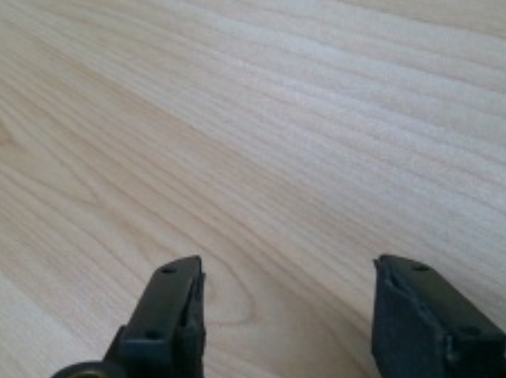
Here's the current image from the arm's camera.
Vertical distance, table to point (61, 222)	0.0 cm.
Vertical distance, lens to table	12.7 cm.
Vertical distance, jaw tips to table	2.0 cm.
